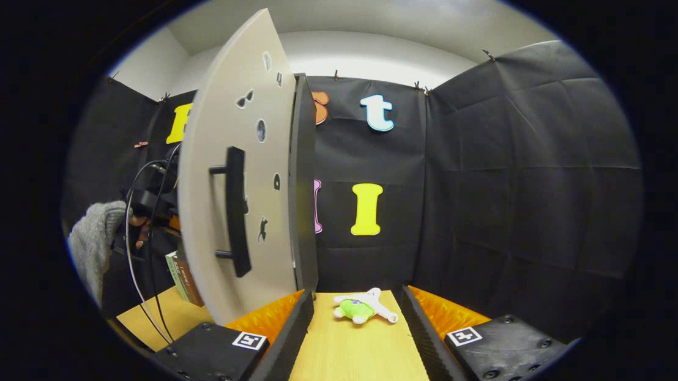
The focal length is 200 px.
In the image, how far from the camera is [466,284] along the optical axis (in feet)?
2.307

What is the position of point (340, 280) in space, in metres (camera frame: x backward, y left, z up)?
(-1.053, -0.002, -0.604)

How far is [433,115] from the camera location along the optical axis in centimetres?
103.9

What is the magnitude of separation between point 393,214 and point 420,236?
246 millimetres

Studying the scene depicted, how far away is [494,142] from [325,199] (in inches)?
35.31

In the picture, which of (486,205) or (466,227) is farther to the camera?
(466,227)

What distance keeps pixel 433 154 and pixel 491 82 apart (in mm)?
603

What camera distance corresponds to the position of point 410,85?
1.133m

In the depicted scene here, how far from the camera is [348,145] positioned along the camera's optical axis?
3.452 feet

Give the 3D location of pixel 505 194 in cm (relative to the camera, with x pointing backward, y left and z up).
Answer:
(-58.3, -67.0, -0.7)

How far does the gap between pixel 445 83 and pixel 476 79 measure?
259mm

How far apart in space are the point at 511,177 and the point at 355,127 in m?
0.842

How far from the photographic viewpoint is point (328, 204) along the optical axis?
1.037 metres

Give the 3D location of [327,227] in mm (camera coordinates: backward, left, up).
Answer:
(-1038, 62, -227)

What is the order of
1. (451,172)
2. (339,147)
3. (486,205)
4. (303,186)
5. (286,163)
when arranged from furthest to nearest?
1. (339,147)
2. (451,172)
3. (486,205)
4. (303,186)
5. (286,163)

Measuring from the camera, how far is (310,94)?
0.637 metres

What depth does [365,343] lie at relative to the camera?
0.466 meters

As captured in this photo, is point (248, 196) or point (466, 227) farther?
point (466, 227)

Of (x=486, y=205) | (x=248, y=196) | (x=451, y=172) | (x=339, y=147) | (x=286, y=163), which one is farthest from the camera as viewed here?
(x=339, y=147)

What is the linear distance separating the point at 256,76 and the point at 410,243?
1.173 m

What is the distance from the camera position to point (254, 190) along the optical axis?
0.946 ft

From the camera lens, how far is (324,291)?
1.041m
